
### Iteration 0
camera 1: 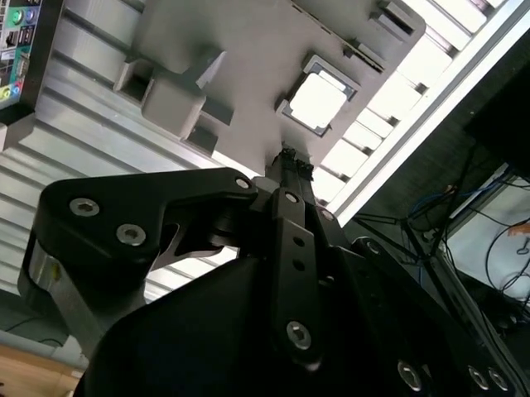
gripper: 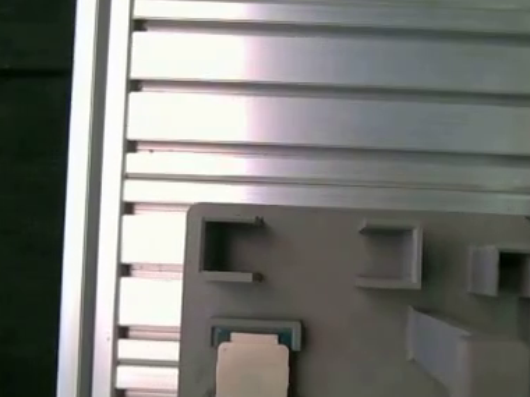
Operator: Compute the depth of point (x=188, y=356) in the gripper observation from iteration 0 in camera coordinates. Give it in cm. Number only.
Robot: 34.2
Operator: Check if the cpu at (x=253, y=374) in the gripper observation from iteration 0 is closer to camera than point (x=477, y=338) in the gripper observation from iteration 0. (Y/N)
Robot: N.

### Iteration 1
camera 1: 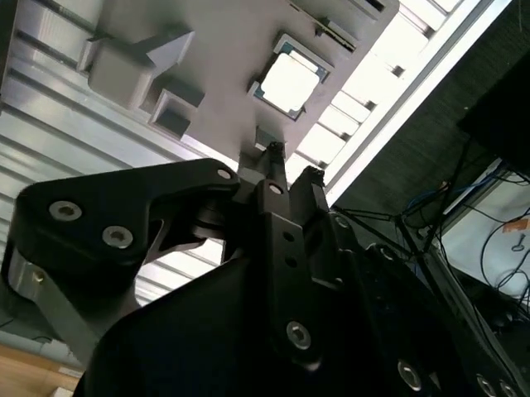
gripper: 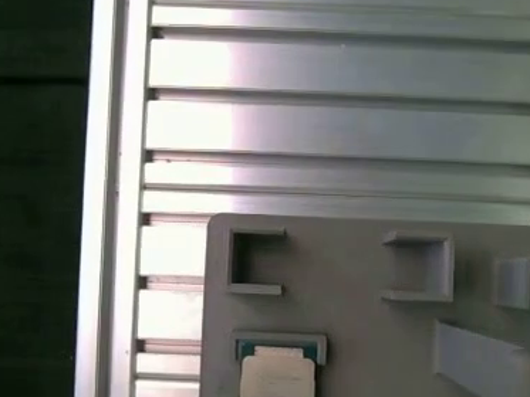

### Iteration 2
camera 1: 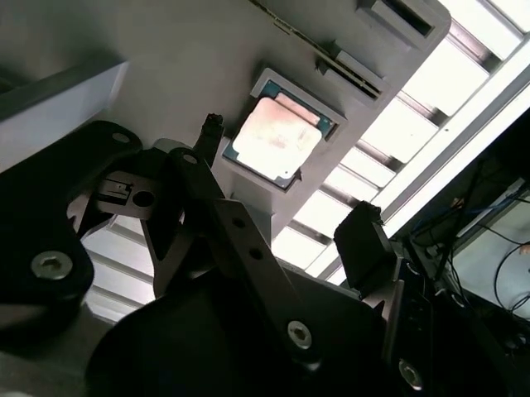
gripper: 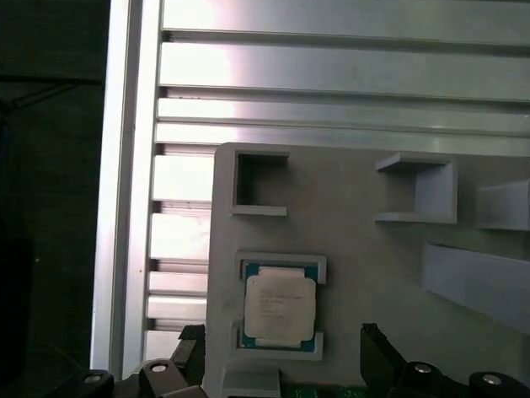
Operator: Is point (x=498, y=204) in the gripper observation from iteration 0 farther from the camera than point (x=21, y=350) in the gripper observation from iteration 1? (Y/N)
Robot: N.
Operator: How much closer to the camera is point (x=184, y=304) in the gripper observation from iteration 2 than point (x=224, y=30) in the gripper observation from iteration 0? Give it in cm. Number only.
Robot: 14.7
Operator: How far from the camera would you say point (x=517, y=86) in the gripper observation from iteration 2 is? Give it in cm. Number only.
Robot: 23.3
